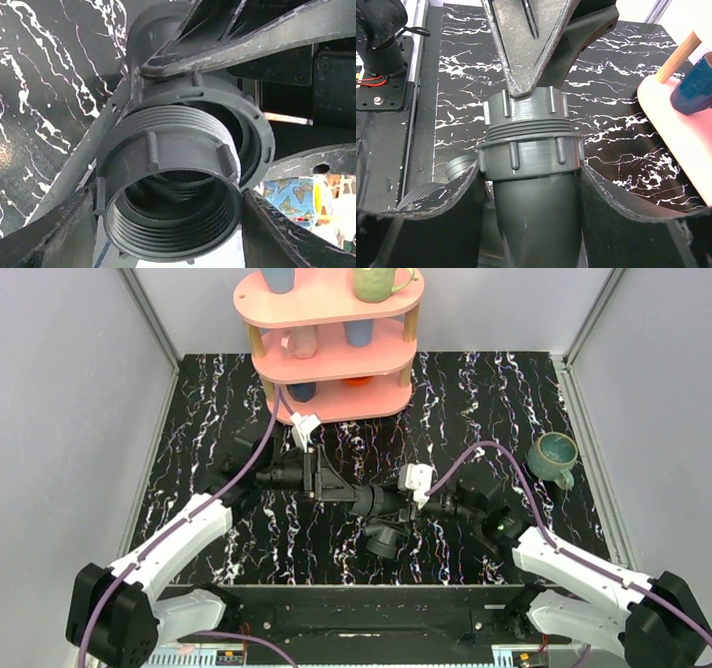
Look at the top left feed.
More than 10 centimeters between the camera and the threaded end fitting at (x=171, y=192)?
Yes
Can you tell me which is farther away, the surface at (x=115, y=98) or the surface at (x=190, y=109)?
Comparing the surface at (x=115, y=98) with the surface at (x=190, y=109), the object at greater depth is the surface at (x=115, y=98).
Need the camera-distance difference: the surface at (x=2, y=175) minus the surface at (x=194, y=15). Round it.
Relative to the camera, the surface at (x=2, y=175) is deeper than the surface at (x=194, y=15) by 14 centimeters.
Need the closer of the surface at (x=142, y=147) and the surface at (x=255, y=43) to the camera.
Between the surface at (x=142, y=147) and the surface at (x=255, y=43), the lens is nearest to the surface at (x=142, y=147).
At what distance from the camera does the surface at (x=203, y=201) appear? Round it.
The distance between the lens and the surface at (x=203, y=201) is 16 centimeters.
